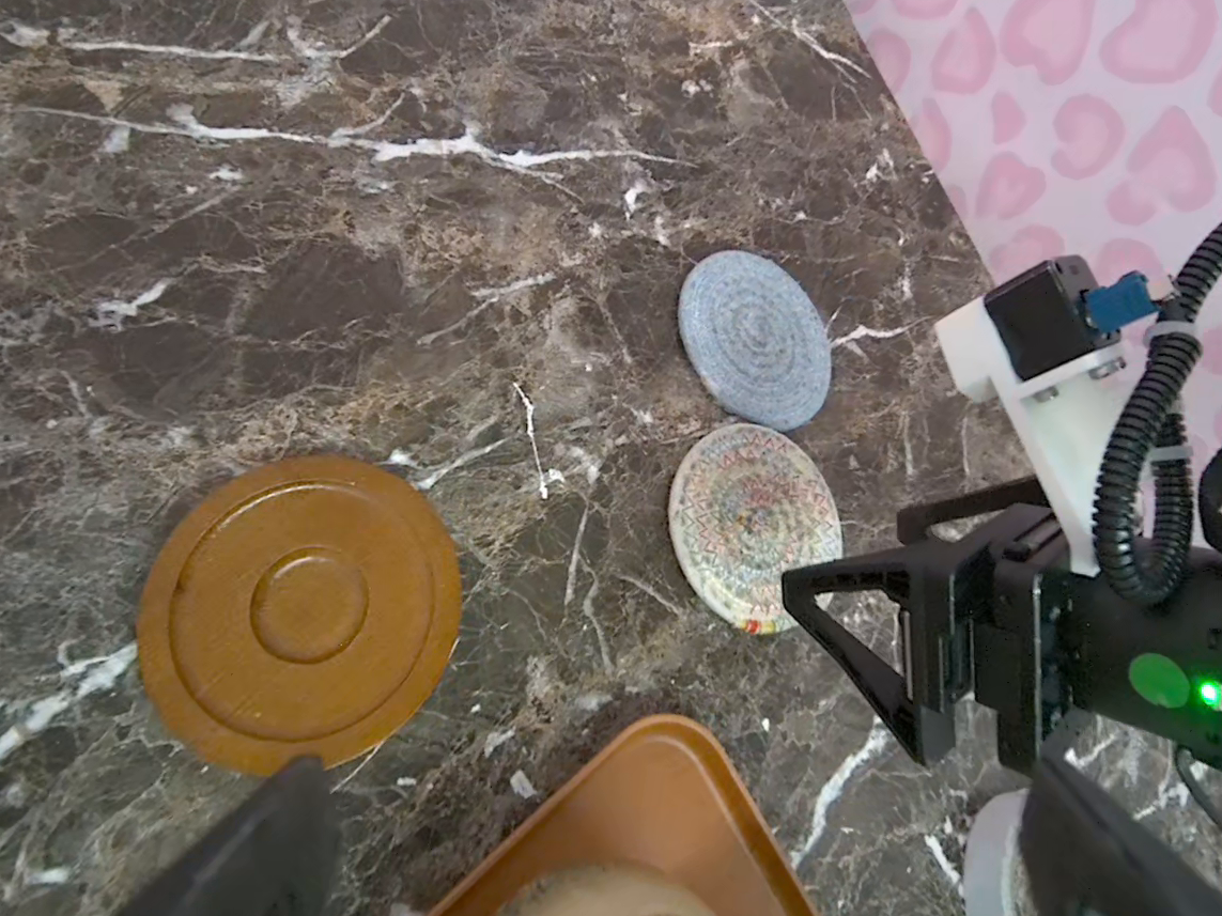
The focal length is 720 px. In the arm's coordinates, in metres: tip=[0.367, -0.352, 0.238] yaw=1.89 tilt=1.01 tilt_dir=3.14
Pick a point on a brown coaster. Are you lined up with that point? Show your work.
Brown coaster: pixel (304, 594)
Going straight down, the gripper lands at: (392, 787)
Error right in the image ≈ -0.044 m
Error up in the image ≈ 0.062 m
Image right, in the arm's axes = (cos(yaw), sin(yaw)) = (cos(1.89), sin(1.89)) = (-0.314, 0.949)
Image up, in the arm's axes = (-sin(yaw), cos(yaw)) = (-0.949, -0.314)
Move = error right × image right + error up × image up = -0.044 × (-0.314, 0.949) + 0.062 × (-0.949, -0.314) = (-0.045, -0.061) m
Goal = tip + move = (0.367, -0.352) + (-0.045, -0.061) = (0.322, -0.413) m
Distance to move = √((-0.045)² + (-0.061)²) = 0.076 m
Lined up (within 0.02 m)? 0.076 ≥ 0.02, so no
